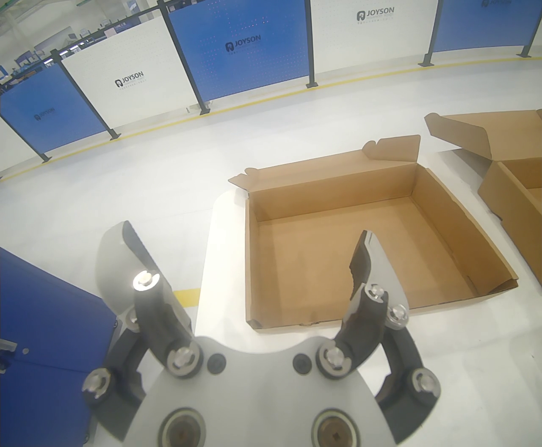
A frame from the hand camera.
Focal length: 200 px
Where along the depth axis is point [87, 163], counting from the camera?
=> It's roughly 2.63 m from the lens.
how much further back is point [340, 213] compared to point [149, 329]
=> The gap is 0.33 m.
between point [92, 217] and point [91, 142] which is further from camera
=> I'd go with point [91, 142].
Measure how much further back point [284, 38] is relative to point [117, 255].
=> Looks like 2.16 m.
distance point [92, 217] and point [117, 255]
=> roughly 2.36 m
